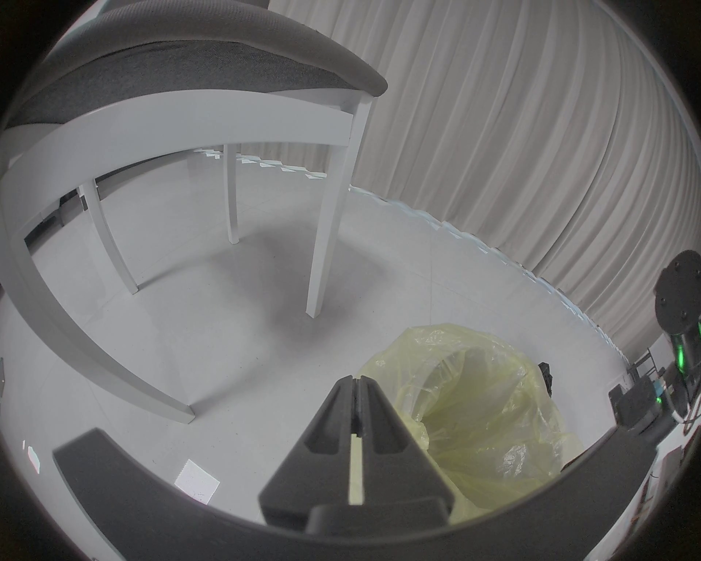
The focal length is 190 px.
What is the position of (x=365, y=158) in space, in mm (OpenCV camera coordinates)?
(92, -796, 1076)

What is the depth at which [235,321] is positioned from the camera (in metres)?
0.372

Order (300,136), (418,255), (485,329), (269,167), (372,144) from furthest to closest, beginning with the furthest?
1. (269,167)
2. (372,144)
3. (418,255)
4. (485,329)
5. (300,136)

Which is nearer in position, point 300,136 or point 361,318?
point 300,136

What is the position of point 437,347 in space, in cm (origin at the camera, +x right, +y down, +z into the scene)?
(7.4, 5.6, 14.9)

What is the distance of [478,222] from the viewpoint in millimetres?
1077

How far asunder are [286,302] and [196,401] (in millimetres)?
286

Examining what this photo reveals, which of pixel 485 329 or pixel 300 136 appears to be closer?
pixel 300 136

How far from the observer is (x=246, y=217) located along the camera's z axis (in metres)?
0.671

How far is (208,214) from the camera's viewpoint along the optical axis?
0.625 m

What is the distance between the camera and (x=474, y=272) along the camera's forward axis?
83.1cm

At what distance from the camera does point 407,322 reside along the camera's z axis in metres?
0.498

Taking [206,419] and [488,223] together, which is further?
[488,223]

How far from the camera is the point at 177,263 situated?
0.425 m

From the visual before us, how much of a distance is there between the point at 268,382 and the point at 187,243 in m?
0.522

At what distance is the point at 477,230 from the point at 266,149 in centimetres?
168.9

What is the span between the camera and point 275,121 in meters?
0.114

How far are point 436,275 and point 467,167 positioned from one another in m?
0.748

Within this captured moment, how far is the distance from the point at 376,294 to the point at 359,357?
0.204m

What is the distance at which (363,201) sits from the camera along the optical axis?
3.569ft

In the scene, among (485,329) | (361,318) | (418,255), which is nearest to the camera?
(361,318)

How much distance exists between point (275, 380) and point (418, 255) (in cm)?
70.2

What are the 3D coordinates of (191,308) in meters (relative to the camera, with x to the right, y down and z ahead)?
(-0.372, 0.059, 0.355)
